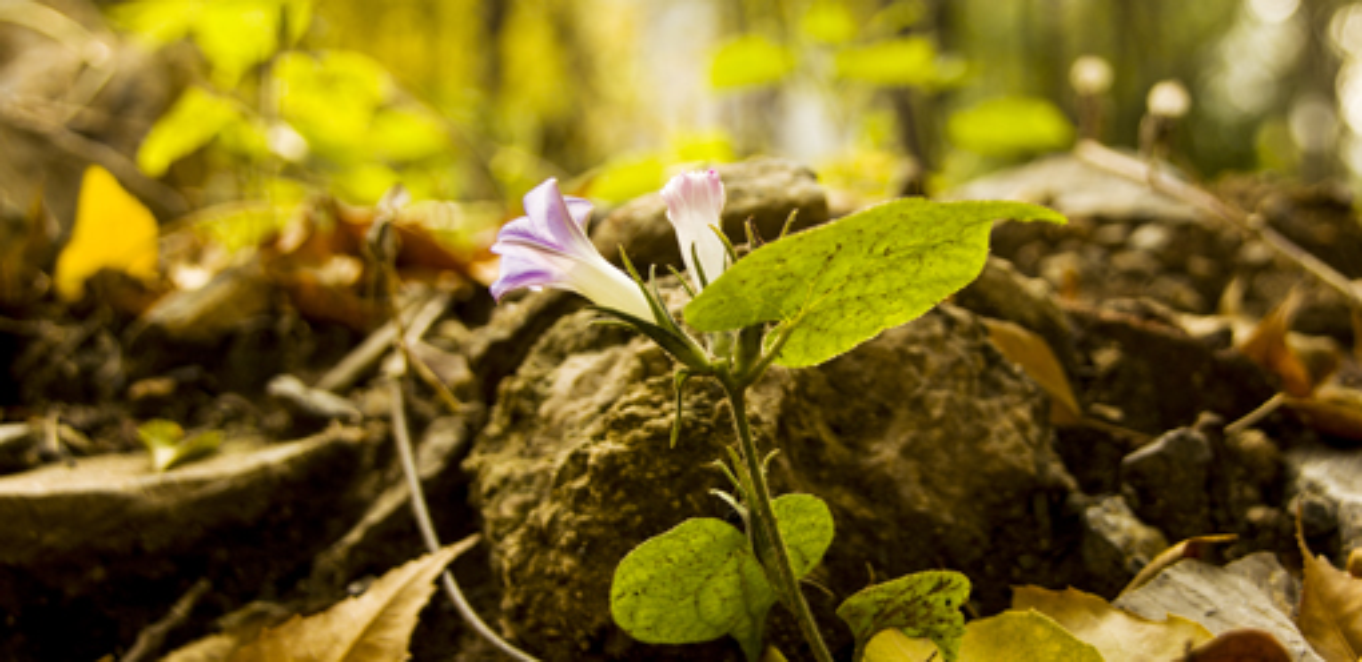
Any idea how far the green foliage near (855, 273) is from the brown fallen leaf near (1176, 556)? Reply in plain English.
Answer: Looks like 3.9 inches.
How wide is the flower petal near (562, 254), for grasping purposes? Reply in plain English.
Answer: It measures about 0.8 inches.
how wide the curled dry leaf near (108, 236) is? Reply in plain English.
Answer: It's about 1.0 inches across.
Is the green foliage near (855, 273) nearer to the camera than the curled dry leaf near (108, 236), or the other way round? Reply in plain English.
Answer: The green foliage is in front.
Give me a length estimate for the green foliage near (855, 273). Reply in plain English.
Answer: I'd put the green foliage near (855, 273) at 2.0 inches.
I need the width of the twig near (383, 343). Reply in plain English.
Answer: Just about 0.2 inches.
